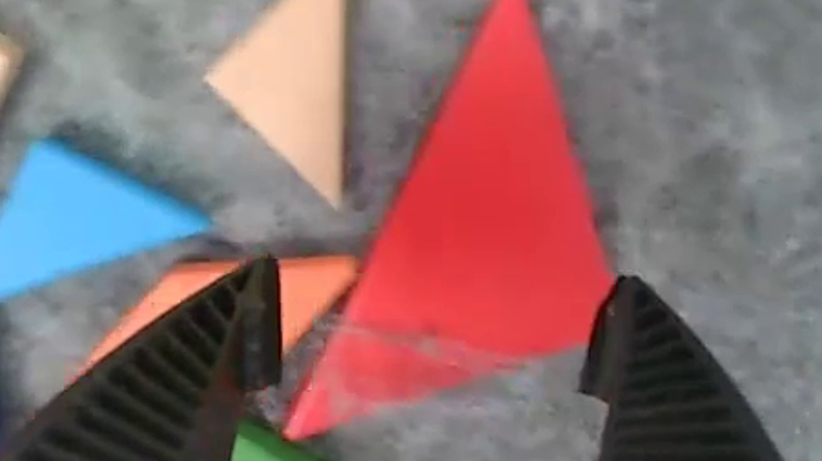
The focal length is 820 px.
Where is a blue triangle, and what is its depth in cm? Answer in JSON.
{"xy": [77, 215], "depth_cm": 14.8}
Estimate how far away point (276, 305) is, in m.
0.119
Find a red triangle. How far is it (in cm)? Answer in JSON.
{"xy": [485, 274], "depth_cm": 15.9}
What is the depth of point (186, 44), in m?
0.152
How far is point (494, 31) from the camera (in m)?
0.148
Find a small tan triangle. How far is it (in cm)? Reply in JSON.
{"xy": [283, 73], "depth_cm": 14.7}
